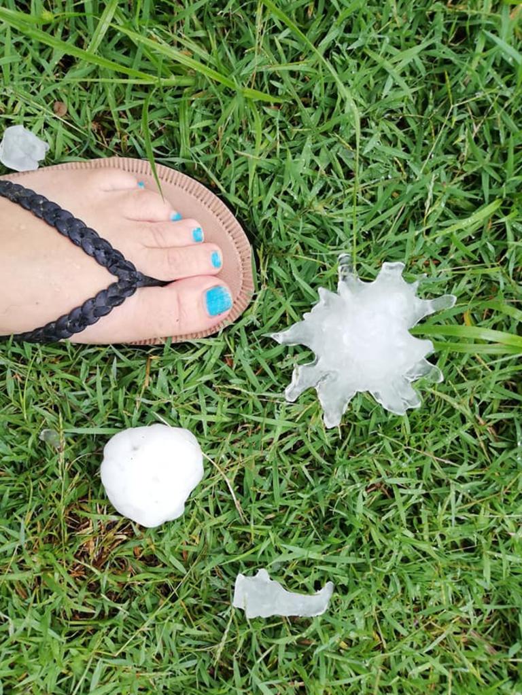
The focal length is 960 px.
<question>How much is the distance from the grass blade at (194, 64) to the round white hailstone at (151, 473), in cm? Reply in plain English.</question>
<answer>Approximately 20.6 centimeters.</answer>
<question>how far between the spot at (384, 192) and the spot at (137, 389)
Give it in cm. Reply in plain English.</question>
<answer>~16.8 centimeters</answer>
<question>the depth at the round white hailstone at (151, 473), in cm? Reply in plain English.</question>
<answer>Approximately 48.6 centimeters.</answer>
<question>How far does the grass blade at (194, 64) lie from the point of view of this shot, in cm? Reply in plain English.</question>
<answer>Roughly 47.8 centimeters from the viewpoint.</answer>
<question>I want to know how far the spot at (501, 174) is from the camera. Give it in cm. Reply in plain English.</question>
<answer>Estimated at 51.2 centimeters.</answer>
<question>how far away is the spot at (384, 192) from the camera in this shot
Give it in cm. Reply in plain English.</question>
<answer>The camera is 50.6 centimeters from the spot at (384, 192).</answer>
